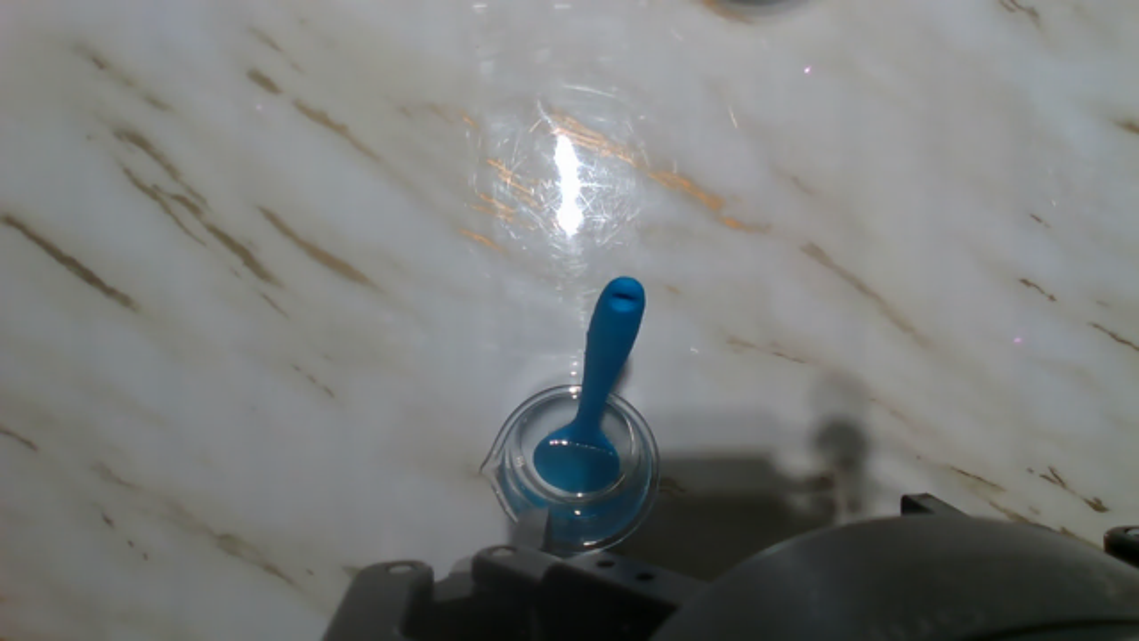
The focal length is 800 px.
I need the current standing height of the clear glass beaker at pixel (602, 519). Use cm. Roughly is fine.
2
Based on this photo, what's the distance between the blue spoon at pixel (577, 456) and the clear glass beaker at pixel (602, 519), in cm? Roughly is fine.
4
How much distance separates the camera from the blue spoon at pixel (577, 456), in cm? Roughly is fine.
40
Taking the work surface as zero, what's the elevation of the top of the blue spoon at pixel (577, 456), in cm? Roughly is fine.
17
